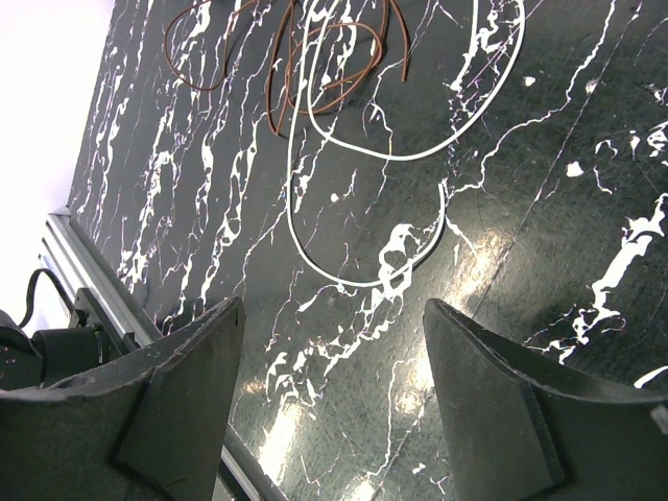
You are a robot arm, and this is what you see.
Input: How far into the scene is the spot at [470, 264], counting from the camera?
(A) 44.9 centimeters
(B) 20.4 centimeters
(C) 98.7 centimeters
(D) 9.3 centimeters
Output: (B) 20.4 centimeters
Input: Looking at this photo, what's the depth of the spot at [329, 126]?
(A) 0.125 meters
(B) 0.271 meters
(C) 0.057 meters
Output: (B) 0.271 meters
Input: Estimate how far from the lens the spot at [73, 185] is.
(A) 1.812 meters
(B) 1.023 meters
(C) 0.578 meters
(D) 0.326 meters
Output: (C) 0.578 meters
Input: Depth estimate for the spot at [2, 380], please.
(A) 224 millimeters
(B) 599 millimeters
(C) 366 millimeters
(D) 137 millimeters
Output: (C) 366 millimeters
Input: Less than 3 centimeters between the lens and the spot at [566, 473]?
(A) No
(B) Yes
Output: (A) No
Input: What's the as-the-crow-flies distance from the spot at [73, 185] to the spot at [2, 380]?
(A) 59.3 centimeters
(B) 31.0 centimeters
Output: (B) 31.0 centimeters
